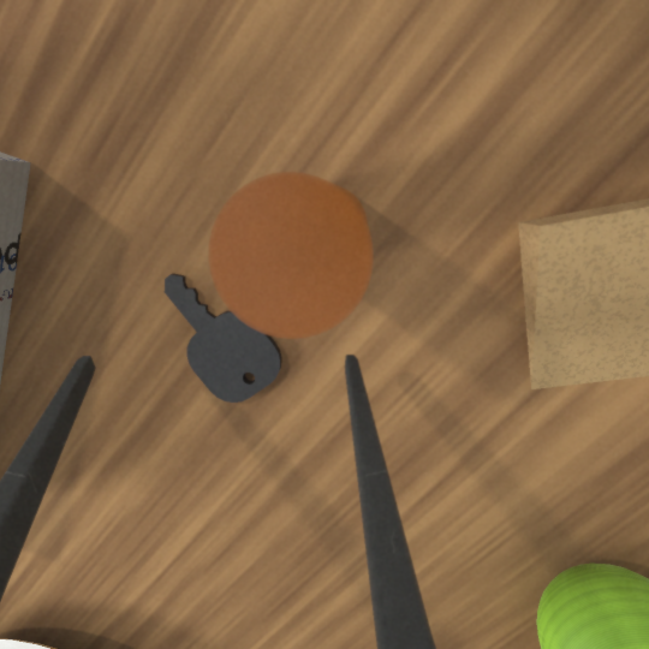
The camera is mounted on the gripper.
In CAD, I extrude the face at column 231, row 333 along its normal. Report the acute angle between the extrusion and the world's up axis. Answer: about 0 degrees
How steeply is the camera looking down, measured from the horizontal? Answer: about 74 degrees
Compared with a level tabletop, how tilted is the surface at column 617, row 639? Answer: about 51 degrees
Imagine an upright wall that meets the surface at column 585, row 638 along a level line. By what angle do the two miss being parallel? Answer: about 27 degrees
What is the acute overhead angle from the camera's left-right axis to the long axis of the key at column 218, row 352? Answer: about 53 degrees
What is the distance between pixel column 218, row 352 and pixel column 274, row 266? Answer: about 8.5 centimetres
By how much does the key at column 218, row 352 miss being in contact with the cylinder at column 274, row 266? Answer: about 2.4 centimetres
